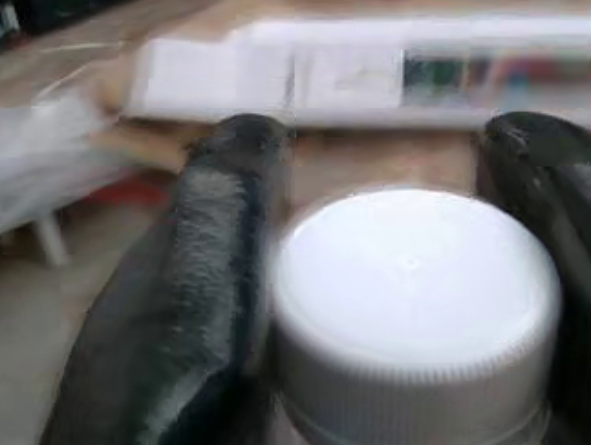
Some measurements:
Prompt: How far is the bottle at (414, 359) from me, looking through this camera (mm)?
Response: 61

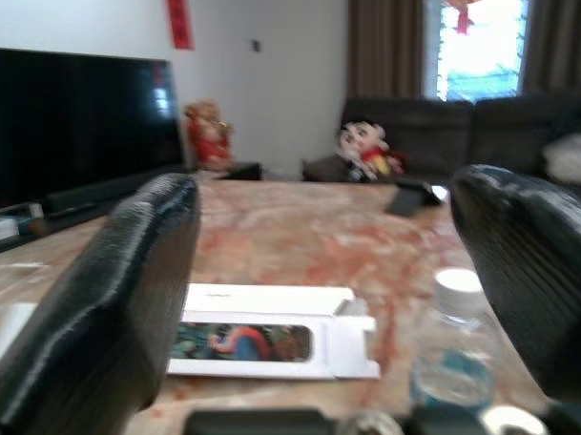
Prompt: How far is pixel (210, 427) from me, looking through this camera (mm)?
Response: 49

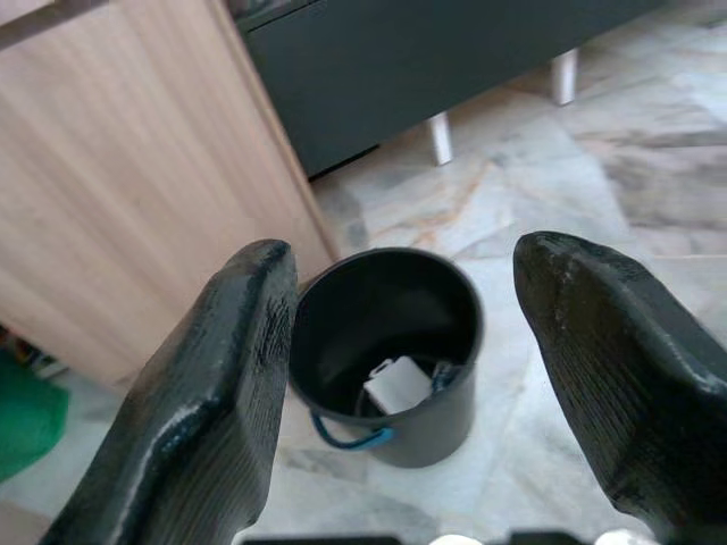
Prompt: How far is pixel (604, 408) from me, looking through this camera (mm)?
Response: 71

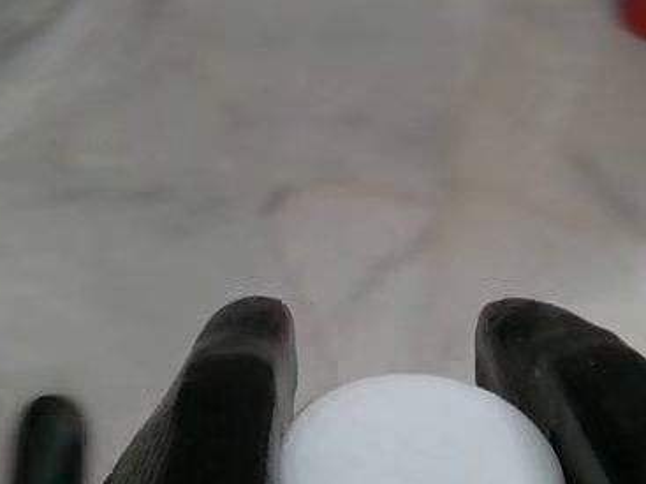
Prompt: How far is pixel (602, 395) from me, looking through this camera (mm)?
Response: 68

